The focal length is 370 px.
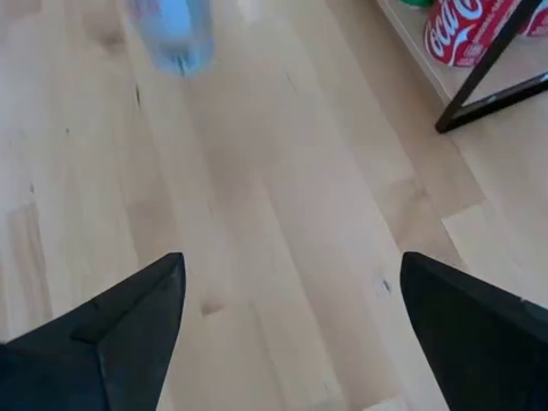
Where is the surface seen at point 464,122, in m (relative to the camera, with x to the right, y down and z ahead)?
(0.185, -0.081, 0.367)

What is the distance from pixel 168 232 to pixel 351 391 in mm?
220

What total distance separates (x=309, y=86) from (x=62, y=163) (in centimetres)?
28.4

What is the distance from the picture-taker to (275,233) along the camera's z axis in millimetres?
356

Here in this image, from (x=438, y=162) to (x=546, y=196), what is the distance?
0.321 ft

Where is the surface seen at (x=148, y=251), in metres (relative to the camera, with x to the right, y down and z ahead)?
(-0.124, 0.046, 0.361)

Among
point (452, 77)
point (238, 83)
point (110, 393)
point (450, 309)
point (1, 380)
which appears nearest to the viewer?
point (1, 380)

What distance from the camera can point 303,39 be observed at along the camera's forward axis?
1.369 feet

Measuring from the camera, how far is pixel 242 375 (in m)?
0.322

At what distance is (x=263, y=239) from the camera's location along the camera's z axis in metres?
0.355

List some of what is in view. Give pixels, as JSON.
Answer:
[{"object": "can", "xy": [170, 33]}]

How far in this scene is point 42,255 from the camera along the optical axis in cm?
36.9

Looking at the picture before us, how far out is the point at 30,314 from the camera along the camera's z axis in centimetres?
35.2

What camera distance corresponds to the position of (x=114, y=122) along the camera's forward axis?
407mm

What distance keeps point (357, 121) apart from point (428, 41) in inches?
3.70

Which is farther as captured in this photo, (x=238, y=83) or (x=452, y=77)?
(x=238, y=83)

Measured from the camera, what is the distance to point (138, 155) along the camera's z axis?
0.392m
